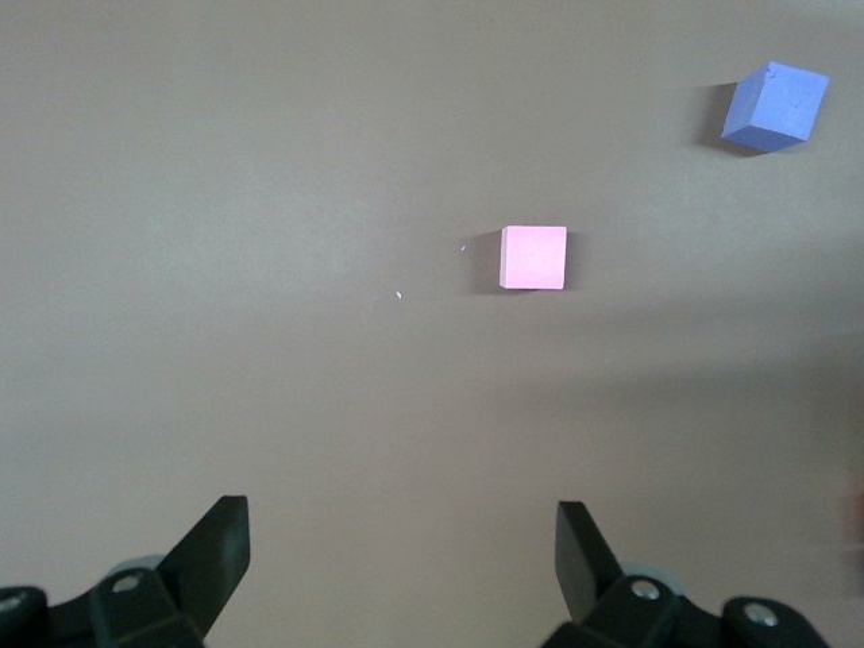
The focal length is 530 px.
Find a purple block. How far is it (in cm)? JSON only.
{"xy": [775, 101], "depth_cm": 50.6}
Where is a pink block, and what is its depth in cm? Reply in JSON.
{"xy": [532, 250], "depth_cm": 52.8}
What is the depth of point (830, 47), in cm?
55.5
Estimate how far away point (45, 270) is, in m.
0.602
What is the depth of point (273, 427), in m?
0.618
